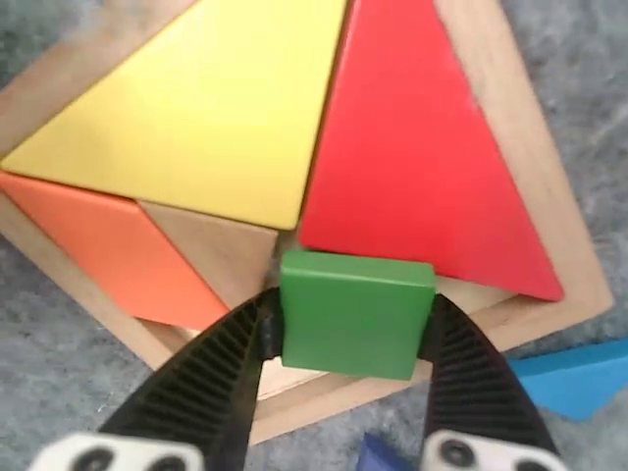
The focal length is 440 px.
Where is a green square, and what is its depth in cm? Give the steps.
Pixel: (355, 314)
Endpoints: (281, 308), (426, 323)
Size in pixels = sqrt((426 - 281)^2 + (323 - 308)^2) = 146 px
True size ≈ 3.5 cm
Distance = focal length * true size / size in pixels = 440 * 3.5 / 146 = 10.5 cm
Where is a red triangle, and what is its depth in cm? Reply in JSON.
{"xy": [412, 167], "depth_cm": 9.9}
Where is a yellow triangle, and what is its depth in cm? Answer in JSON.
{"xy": [207, 118], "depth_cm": 9.8}
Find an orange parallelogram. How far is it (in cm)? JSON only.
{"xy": [99, 246], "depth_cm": 11.7}
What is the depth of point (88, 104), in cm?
9.8
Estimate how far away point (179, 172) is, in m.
0.104
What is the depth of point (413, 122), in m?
0.094
